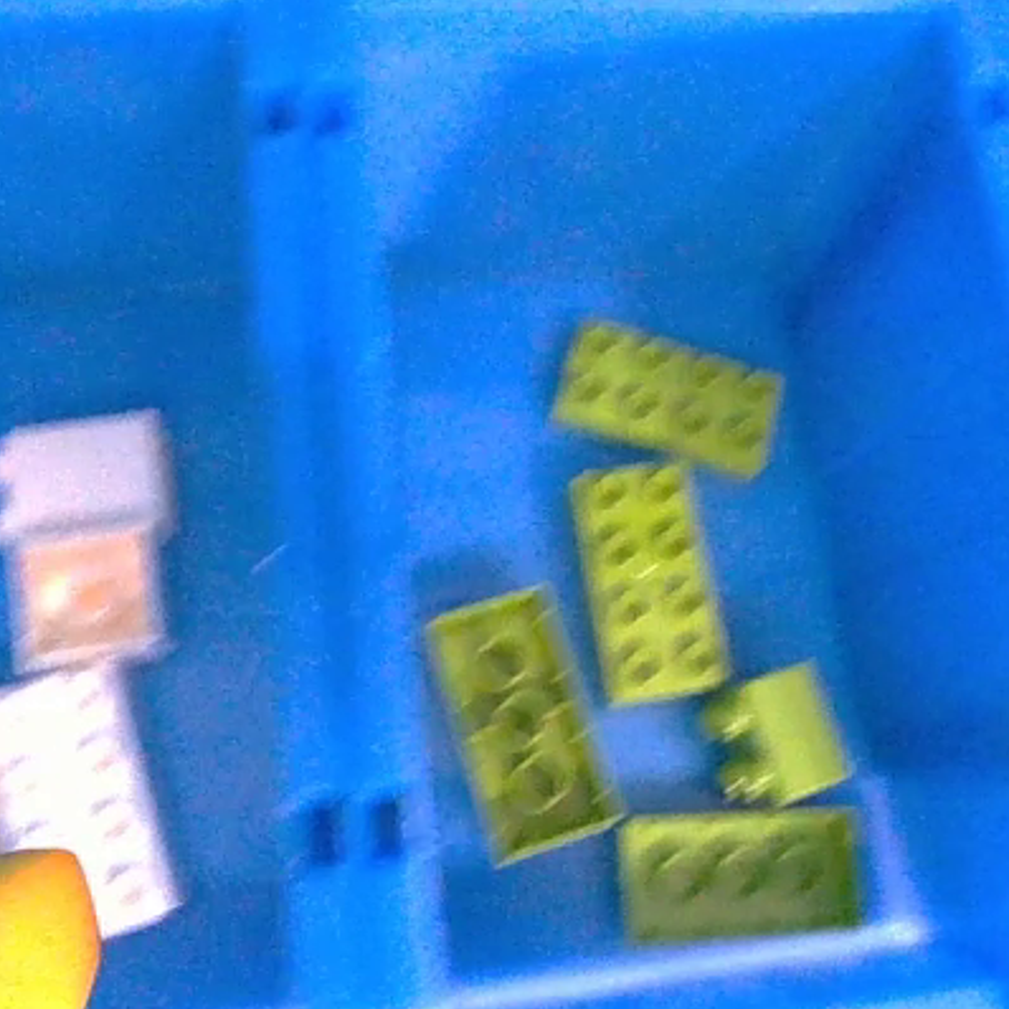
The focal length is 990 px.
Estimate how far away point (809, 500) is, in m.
0.296
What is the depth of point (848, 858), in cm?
26.8
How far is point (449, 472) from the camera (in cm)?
28.6
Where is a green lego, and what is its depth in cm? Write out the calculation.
Location: (726, 873)
Edges: (622, 881), (858, 868)
Size in the image = √((858 - 622)² + (881 - 868)²) = 236 px
Real size ≈ 6.5 cm
Distance from the camera = focal length × real size / size in the image = 990 × 6.5 / 236 = 27.3 cm
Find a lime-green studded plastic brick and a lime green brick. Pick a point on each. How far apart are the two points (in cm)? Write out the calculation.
Lime-green studded plastic brick: at (505, 675), depth ≈ 25.7 cm
Lime green brick: at (771, 721), depth ≈ 25.3 cm
Gap in the image plane ≈ 6.9 cm
Depth gap = 25.7 - 25.3 = 0.4 cm
Straight-line distance = √(gap in the image plane² + depth gap²) = √(6.9² + 0.4²) = 6.9 cm
